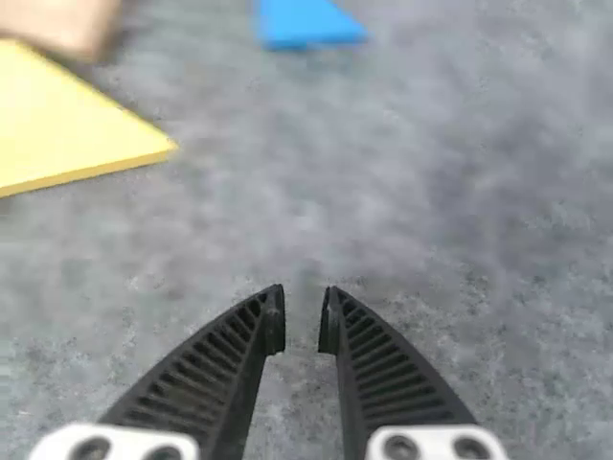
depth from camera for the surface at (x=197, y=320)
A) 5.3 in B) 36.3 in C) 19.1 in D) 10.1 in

A

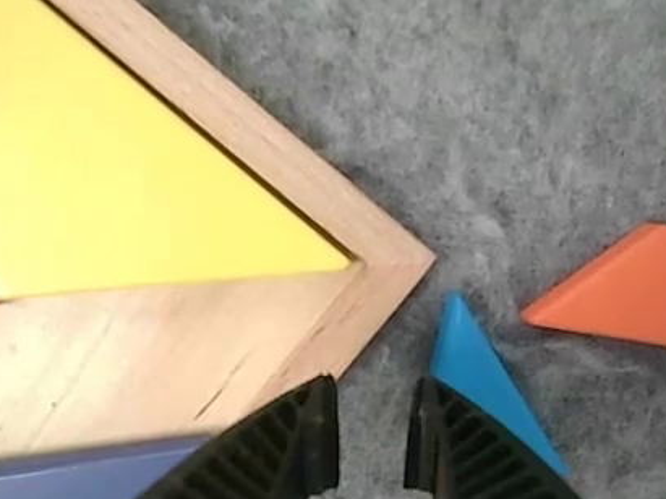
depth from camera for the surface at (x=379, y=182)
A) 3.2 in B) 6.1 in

B

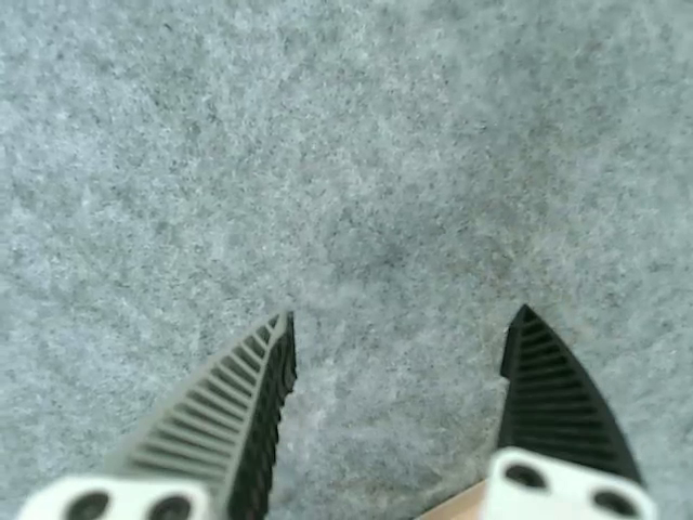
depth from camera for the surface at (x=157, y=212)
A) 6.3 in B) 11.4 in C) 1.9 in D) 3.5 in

A

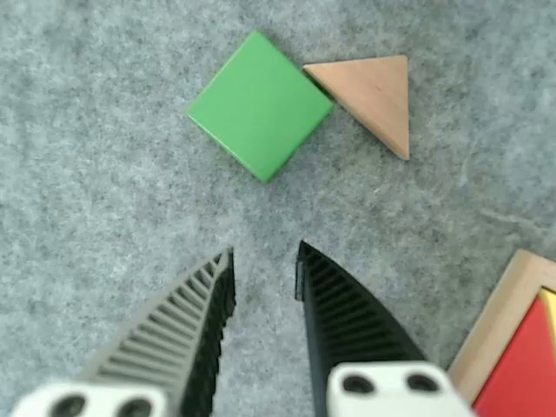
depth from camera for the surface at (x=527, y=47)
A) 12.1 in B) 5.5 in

B

